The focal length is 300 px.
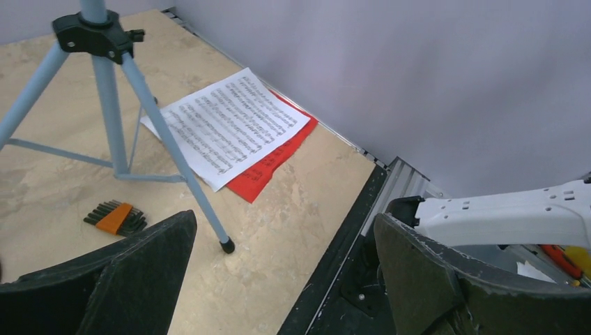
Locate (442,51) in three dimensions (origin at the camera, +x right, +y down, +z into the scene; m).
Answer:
(0.272, -0.221, 0.565)

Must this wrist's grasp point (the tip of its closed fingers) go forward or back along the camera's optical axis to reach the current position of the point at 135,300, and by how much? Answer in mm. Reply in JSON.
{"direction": "back", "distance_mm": 56}

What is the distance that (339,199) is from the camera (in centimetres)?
61.4

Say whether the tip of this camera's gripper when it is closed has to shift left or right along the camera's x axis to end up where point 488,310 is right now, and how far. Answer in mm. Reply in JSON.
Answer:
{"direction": "right", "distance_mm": 46}

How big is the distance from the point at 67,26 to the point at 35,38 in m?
0.48

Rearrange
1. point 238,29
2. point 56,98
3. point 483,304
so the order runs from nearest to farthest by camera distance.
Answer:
point 483,304
point 56,98
point 238,29

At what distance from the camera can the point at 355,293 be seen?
0.49 meters

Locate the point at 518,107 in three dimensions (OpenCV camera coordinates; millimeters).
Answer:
(407, -114, 552)

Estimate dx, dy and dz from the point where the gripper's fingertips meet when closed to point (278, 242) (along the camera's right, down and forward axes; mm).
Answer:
(-28, 100, 362)

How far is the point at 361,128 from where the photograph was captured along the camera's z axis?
0.75m

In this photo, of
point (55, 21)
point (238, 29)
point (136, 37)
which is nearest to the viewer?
point (55, 21)

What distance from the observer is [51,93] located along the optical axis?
52.8 cm

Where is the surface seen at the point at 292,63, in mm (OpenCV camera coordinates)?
(-17, -263, 748)

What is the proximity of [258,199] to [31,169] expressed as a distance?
344mm

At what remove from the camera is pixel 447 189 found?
72.8cm

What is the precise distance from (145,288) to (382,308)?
479 mm

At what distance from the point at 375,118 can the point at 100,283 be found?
2.295ft

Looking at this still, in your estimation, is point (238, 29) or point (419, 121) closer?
point (419, 121)

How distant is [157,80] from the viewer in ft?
2.09

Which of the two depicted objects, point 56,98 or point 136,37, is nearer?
point 136,37

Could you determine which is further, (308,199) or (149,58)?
(149,58)

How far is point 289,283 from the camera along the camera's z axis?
18.74 inches

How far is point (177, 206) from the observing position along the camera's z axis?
485 mm

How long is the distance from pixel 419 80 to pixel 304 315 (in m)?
0.50

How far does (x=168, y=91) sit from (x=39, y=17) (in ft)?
0.89

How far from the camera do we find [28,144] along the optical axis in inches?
13.66

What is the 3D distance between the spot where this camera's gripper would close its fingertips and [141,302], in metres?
0.07
